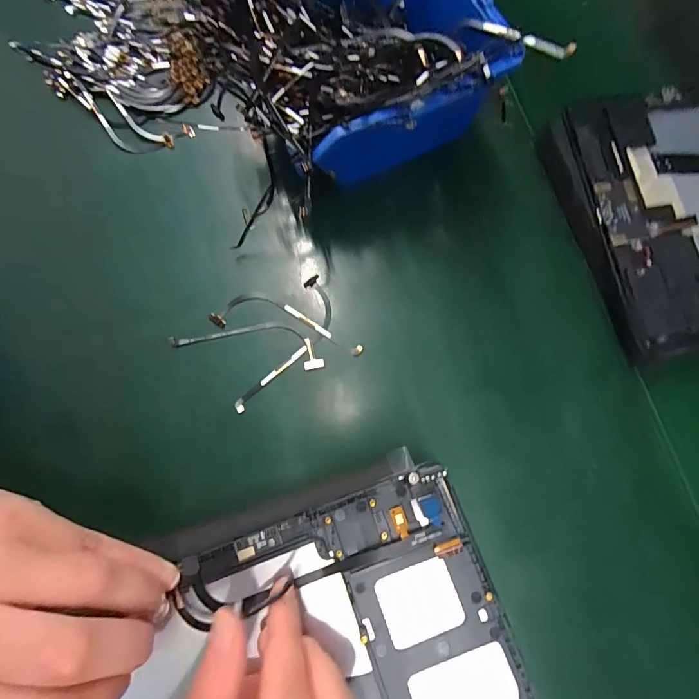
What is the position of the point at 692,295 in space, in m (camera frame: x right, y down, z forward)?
(0.178, -0.028, 0.204)

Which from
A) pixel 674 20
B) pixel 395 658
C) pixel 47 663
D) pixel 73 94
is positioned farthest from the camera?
pixel 674 20

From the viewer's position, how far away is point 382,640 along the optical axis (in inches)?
6.70

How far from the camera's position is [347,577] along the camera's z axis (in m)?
0.18

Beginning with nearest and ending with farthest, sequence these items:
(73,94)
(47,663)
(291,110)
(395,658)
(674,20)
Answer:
(47,663), (395,658), (291,110), (73,94), (674,20)

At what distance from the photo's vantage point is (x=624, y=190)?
0.703ft

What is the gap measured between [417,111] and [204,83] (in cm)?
15.7

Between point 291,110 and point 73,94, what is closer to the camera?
point 291,110

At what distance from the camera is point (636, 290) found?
0.20 meters

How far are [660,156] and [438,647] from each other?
10.96 inches

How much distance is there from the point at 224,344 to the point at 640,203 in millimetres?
242

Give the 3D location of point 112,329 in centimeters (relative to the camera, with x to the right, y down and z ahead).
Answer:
(-15.0, -1.3, 25.0)

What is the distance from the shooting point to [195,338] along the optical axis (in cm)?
22.4

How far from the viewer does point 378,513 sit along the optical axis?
18.1 centimetres

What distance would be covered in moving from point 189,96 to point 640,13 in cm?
52.5

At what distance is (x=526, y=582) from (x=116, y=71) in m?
0.45

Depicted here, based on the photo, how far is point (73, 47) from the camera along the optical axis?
0.26m

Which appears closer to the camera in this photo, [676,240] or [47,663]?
[47,663]

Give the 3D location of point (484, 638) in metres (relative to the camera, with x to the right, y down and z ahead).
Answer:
(0.058, 0.124, 0.169)

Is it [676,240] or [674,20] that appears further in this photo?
[674,20]

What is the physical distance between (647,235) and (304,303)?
0.618 ft

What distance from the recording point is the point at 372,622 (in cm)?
17.2

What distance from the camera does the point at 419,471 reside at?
7.17 inches
